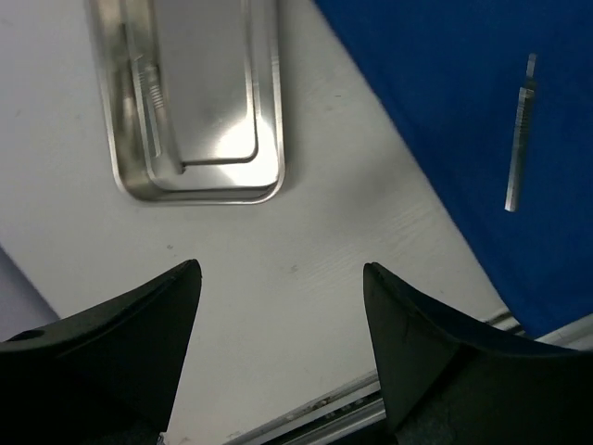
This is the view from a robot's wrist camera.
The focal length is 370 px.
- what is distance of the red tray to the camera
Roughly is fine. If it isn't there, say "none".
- none
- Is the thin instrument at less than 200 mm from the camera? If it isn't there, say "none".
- No.
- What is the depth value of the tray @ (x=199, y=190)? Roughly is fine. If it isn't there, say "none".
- 369 mm.
